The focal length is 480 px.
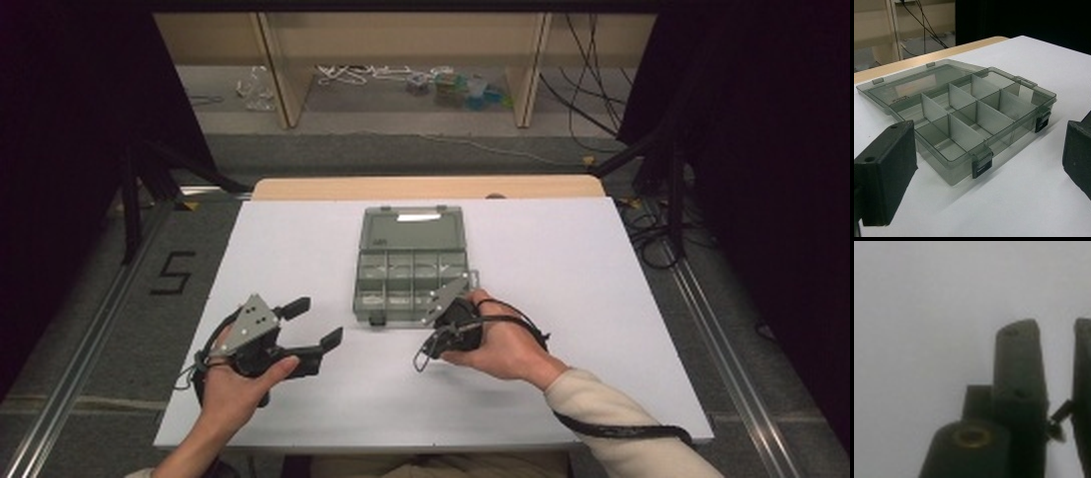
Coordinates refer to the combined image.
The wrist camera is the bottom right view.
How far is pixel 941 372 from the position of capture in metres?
0.148

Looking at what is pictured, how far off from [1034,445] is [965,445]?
13 mm

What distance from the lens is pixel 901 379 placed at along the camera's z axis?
0.148 meters

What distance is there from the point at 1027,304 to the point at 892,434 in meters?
0.056

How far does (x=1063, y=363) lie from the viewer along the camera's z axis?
142 mm

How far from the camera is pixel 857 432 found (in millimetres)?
147

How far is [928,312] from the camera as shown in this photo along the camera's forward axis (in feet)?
0.499

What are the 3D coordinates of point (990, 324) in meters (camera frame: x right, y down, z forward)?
(0.006, -0.011, 0.149)

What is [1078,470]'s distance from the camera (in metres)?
0.134

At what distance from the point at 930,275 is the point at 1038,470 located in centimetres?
9.2

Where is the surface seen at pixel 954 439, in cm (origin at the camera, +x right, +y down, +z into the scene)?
(-0.2, 1.1, 7.1)

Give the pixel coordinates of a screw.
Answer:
[1056, 417]

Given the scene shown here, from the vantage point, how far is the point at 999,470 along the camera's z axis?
64mm

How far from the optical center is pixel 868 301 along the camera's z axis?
0.154 meters
